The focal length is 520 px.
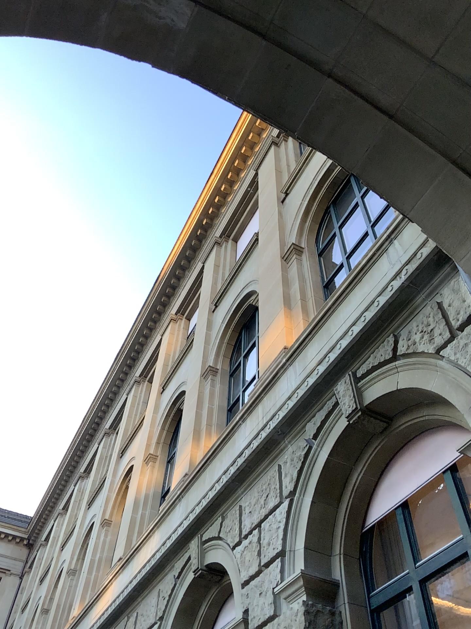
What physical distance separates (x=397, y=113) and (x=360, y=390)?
8.91 feet

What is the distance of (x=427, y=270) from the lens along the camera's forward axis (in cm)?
442

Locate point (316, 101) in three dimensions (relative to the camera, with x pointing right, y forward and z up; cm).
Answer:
(45, 288, 115)

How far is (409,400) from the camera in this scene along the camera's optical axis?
4.43 m

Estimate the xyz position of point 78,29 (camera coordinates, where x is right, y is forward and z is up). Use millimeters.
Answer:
(-671, 2248, 1198)

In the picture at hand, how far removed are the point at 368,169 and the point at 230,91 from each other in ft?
2.87

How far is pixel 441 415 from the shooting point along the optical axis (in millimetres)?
4242

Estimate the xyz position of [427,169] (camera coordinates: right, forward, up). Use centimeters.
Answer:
(102, 277, 74)

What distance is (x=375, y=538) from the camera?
4.79m

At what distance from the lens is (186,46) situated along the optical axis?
2588 millimetres

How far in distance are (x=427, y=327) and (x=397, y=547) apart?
187 cm

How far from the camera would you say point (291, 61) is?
2.80 meters

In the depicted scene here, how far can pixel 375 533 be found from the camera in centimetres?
481

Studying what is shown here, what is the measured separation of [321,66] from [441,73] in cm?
62

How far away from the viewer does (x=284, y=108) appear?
2922 mm

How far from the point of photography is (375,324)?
4.94m

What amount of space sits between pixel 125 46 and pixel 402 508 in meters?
4.11
